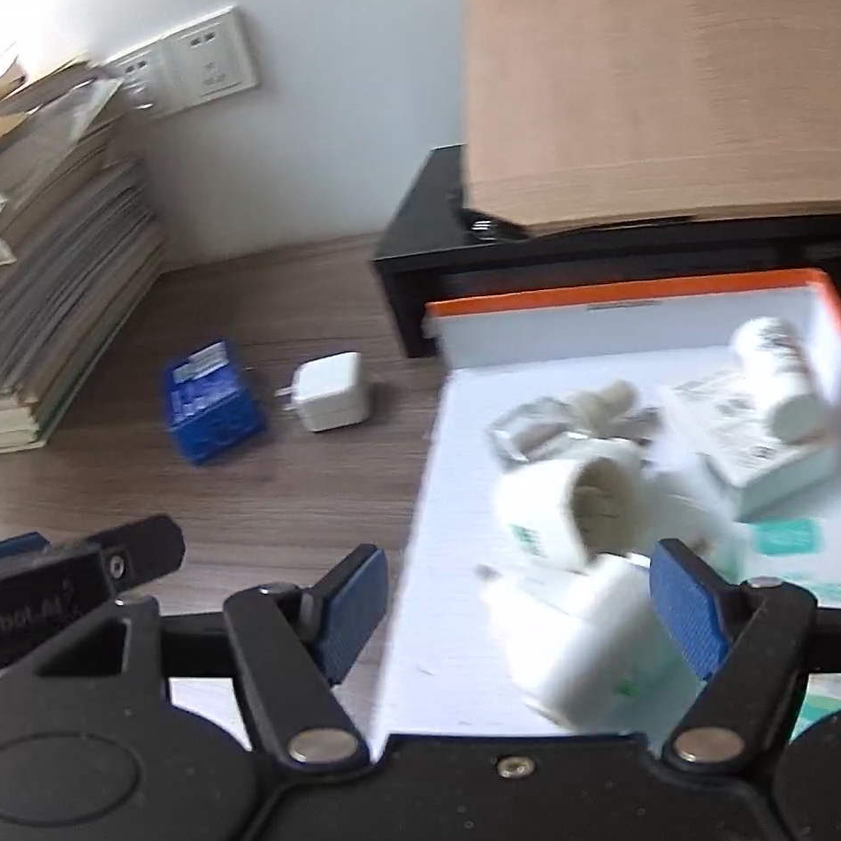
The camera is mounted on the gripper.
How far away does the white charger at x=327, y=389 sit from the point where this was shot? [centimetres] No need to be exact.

It's roughly 38cm from the lens.

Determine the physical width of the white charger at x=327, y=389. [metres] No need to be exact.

It measures about 0.05m.

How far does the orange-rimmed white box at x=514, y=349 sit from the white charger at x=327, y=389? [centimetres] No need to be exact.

roughly 11cm

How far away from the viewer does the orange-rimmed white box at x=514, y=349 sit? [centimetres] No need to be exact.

Maybe 39cm.

